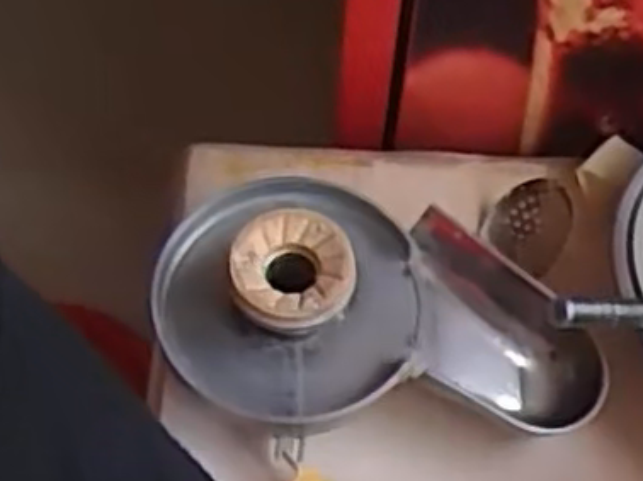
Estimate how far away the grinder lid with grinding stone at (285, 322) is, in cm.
98.7
